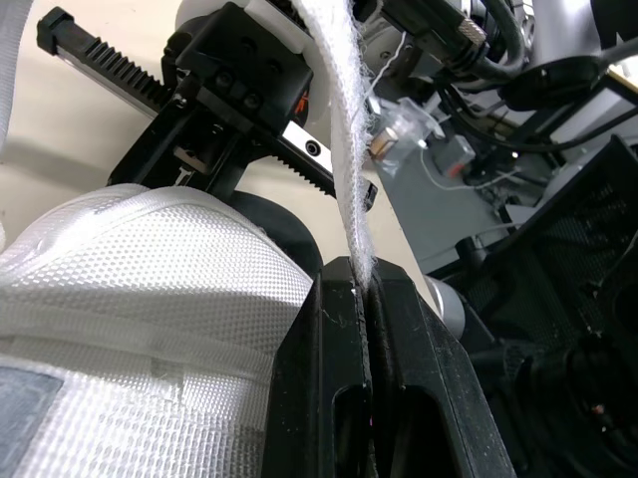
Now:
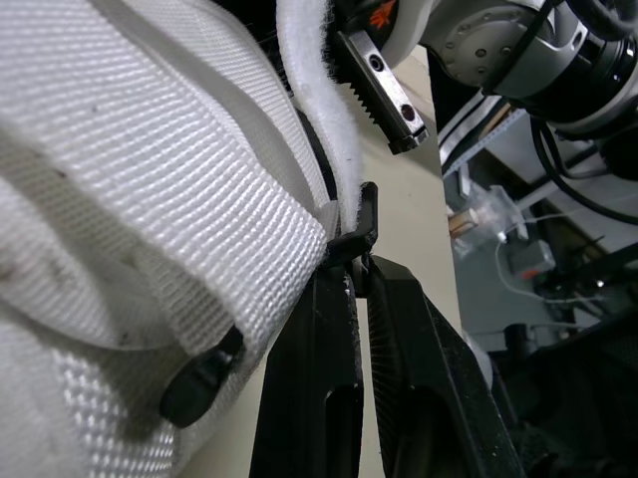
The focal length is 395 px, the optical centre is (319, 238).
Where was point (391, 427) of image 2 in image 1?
on the gripper
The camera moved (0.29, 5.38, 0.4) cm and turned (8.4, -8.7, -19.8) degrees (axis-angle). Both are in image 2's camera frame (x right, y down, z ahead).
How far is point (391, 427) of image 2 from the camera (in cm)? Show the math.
In image 1: it moves with the camera, so can't triangulate
Depth ≈ 6.3 cm
